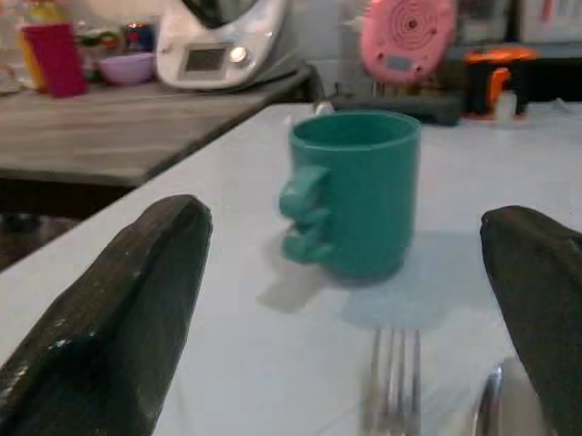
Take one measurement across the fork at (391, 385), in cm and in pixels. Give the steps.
Real size ≈ 2.5 cm
Endpoints: (362, 385), (420, 385)
Apparent size = 420 − 362 = 58 px
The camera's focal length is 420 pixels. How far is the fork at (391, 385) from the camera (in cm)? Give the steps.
Depth = focal length × real size / apparent size = 420 × 2.5 / 58 = 18.1 cm
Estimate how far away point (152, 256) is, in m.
0.069
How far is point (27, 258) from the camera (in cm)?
31.7
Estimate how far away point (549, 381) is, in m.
0.076
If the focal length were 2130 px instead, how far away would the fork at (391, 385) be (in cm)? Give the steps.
Depth = focal length × real size / apparent size = 2130 × 2.5 / 58 = 91.8 cm
